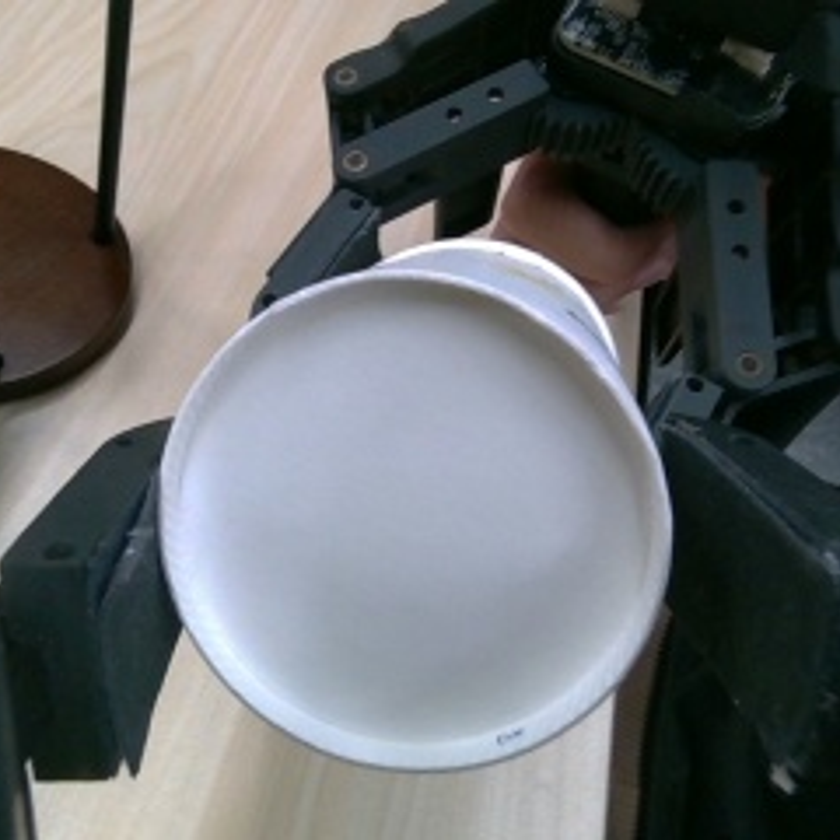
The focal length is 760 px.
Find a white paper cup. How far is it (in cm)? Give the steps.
Location: (418, 519)
Edges: (319, 284), (506, 752)
Size in the image = √((506 − 319)² + (752 − 284)²) = 504 px
Actual size ≈ 5.2 cm
Depth = focal length × actual size / size in the image = 760 × 5.2 / 504 = 7.8 cm
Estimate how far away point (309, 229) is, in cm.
15.3
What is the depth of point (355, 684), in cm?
8.2
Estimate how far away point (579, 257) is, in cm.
19.5
